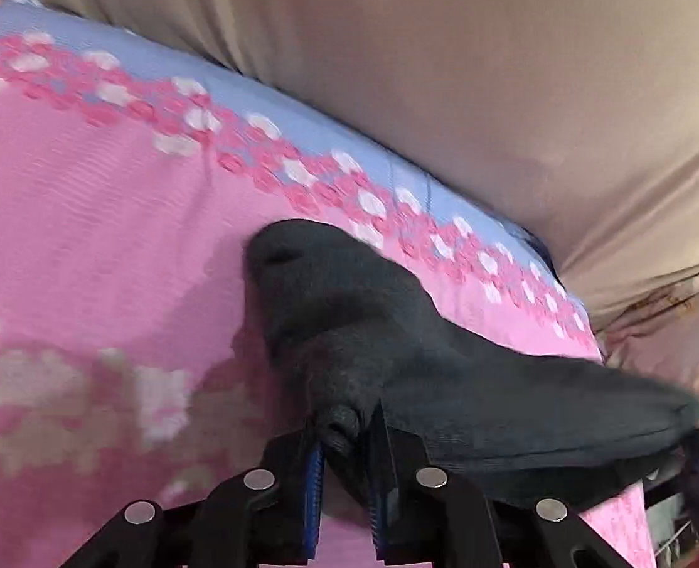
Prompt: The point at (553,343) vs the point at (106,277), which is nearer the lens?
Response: point at (106,277)

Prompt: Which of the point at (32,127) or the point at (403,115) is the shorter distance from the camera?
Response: point at (32,127)

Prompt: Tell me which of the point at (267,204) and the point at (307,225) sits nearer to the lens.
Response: point at (307,225)

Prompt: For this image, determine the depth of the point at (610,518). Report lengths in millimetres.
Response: 328

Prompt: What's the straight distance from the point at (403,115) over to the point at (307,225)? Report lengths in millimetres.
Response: 250

